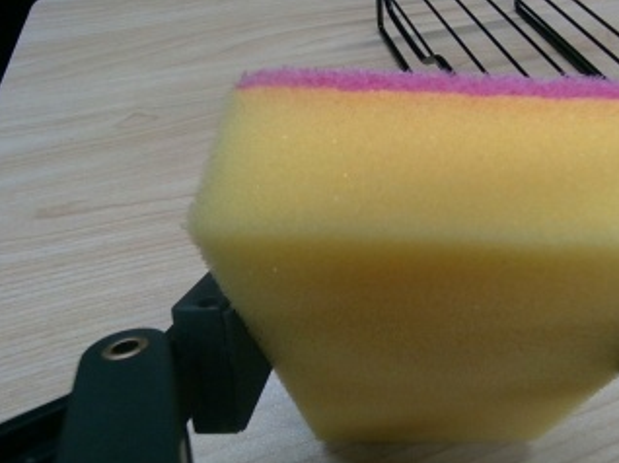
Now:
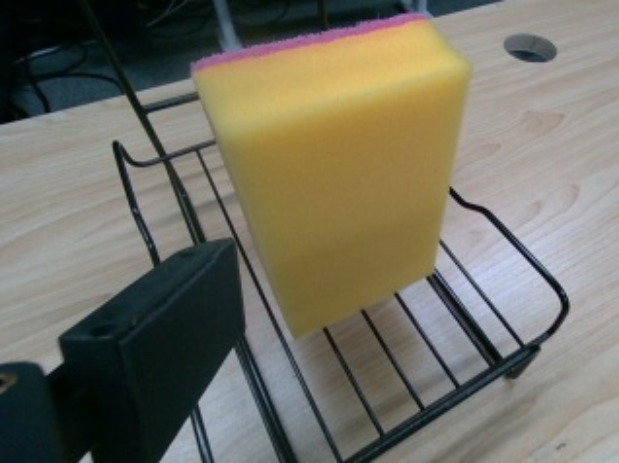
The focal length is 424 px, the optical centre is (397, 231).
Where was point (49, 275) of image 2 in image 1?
[271, 67]
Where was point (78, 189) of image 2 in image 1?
[289, 17]
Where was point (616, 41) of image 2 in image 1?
out of view
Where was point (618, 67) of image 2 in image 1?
out of view
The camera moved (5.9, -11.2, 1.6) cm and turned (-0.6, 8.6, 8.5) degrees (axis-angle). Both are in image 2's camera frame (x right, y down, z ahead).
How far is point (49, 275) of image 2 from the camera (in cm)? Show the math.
In image 1: (271, 67)
Lens distortion: small
Without the rotation = (271, 67) rotated by (0.6, -8.6, -8.5) degrees = (172, 78)
Shift in y = 78 - 275 = -197 px
Pixels from centre = 78 - 231 = -153 px
Depth = (focal length · move down - pixels from centre · move ahead) / shift = (424 · (-11.2) - (-153) · 1.6) / (-197) = (-4748.8 - (-244.8)) / (-197) = -4504 / (-197) = 22.9 cm
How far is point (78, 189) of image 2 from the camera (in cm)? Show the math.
In image 1: (289, 17)
Lens distortion: small
Without the rotation = (289, 17) rotated by (0.6, -8.6, -8.5) degrees = (184, 23)
Shift in y = 23 - 189 = -166 px
Pixels from centre = 23 - 231 = -208 px
Depth = (focal length · move down - pixels from centre · move ahead) / shift = (424 · (-11.2) - (-208) · 1.6) / (-166) = (-4748.8 - (-332.8)) / (-166) = -4416 / (-166) = 26.6 cm
